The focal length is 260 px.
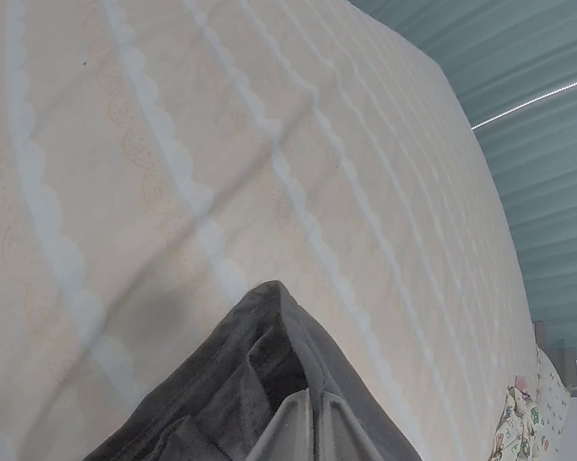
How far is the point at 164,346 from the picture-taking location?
11.6cm

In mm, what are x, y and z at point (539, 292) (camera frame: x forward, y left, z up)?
(1131, -1586, -340)

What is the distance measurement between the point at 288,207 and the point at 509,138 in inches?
61.57

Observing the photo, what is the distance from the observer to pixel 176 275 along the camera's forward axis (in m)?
0.131

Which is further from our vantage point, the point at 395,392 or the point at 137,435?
the point at 395,392

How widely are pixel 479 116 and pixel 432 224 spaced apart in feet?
4.416

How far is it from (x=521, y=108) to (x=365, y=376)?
1.605m

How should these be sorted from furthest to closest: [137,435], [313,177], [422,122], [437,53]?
[437,53]
[422,122]
[313,177]
[137,435]

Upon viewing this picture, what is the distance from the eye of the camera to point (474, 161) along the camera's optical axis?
0.735 meters

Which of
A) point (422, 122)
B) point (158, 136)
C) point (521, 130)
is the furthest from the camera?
point (521, 130)

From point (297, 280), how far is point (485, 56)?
1.689m

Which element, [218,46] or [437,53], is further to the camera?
[437,53]

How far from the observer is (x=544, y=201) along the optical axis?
3.320ft

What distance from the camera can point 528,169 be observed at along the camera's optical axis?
1.038 meters

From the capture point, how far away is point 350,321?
7.69 inches

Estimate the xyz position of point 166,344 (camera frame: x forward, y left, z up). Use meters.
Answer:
(0.117, 0.064, -0.057)

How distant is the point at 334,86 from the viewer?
29.0 centimetres

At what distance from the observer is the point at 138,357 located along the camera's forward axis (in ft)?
0.351

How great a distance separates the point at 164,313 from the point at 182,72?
167 millimetres

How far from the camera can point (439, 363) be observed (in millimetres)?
261

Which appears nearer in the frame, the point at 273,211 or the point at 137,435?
the point at 137,435

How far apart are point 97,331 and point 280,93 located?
22.8 centimetres

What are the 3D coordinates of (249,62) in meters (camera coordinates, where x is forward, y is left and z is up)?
(0.215, 0.038, 0.154)
